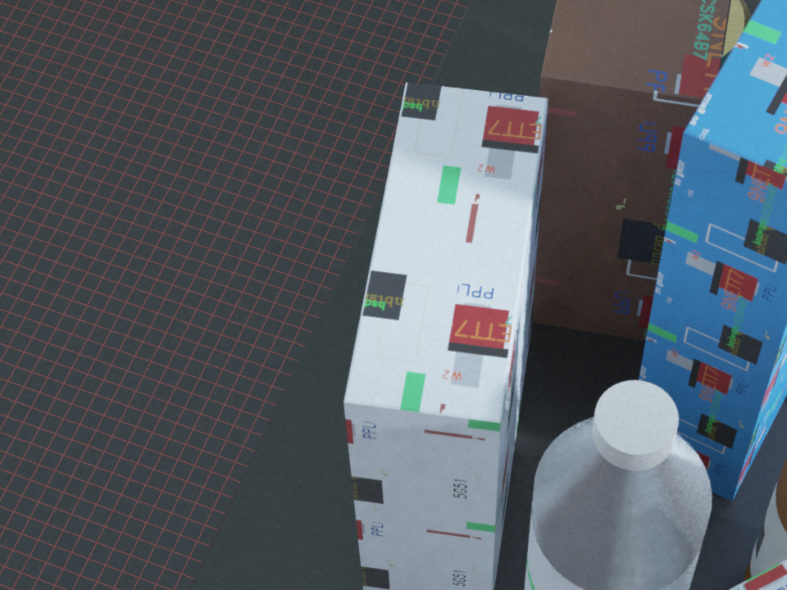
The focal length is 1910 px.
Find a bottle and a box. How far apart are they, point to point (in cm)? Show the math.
Bottle: pixel (619, 499), depth ≈ 70.6 cm
Box: pixel (445, 338), depth ≈ 72.5 cm
Difference across the image ≈ 8.7 cm
Depth difference = 72.5 − 70.6 = 1.9 cm
Straight-line distance = √(difference across the image² + depth difference²) = √(8.7² + 1.9²) = 8.9 cm
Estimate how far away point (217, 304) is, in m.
1.900
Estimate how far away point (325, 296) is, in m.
1.902
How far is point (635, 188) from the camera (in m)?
0.836
